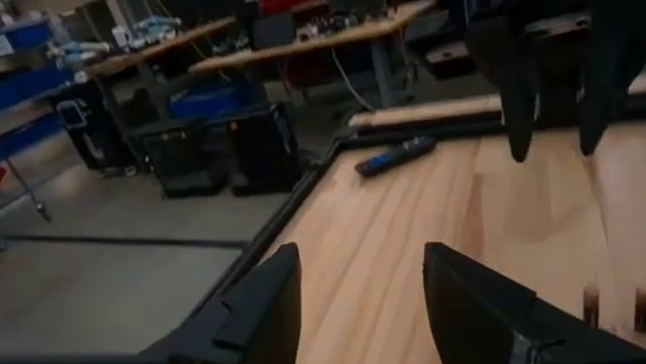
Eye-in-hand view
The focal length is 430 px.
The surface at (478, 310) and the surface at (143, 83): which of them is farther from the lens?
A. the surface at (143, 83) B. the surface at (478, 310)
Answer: A
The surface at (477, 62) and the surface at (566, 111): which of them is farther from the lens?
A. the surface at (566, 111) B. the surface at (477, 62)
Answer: A
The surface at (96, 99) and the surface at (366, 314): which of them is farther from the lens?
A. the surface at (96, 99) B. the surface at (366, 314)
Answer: A
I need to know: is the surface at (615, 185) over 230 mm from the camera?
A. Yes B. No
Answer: A
